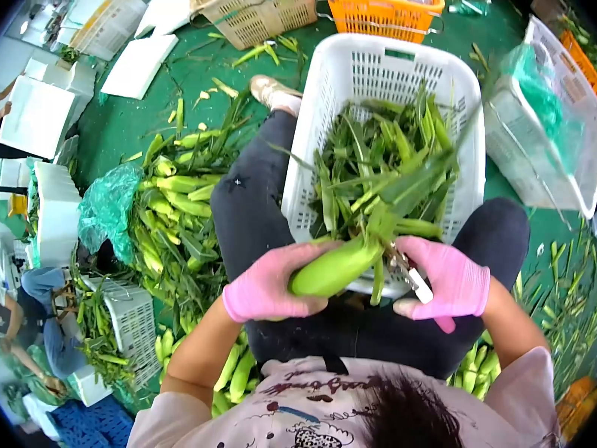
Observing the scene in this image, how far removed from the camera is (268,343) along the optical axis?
390mm

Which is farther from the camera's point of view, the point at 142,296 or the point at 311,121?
the point at 142,296

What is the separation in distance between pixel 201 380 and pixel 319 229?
0.45 metres

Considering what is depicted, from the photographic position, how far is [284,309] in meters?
0.25

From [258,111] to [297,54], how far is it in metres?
0.29

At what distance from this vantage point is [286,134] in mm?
545

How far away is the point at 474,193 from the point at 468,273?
0.955 ft

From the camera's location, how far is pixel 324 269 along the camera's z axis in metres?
0.25

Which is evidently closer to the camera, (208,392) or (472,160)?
(208,392)

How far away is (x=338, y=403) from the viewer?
17.4 cm

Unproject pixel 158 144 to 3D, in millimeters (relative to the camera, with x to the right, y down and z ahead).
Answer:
(-619, -349, 831)

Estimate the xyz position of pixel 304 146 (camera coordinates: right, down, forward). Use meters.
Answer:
(0.013, -0.168, 0.477)

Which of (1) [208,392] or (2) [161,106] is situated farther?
(2) [161,106]

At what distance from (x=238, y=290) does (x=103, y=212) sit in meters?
0.97

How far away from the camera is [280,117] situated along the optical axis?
23.76 inches

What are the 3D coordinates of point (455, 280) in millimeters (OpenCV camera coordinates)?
(170, 62, 201)

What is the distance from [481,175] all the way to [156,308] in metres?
1.33

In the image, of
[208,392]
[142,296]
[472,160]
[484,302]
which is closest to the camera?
[484,302]

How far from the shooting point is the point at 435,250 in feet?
0.76

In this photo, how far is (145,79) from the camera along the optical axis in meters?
0.90

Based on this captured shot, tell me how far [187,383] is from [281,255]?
0.28 metres

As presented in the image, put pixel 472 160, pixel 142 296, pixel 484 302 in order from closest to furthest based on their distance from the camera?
pixel 484 302 → pixel 472 160 → pixel 142 296

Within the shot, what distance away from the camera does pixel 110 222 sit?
801mm
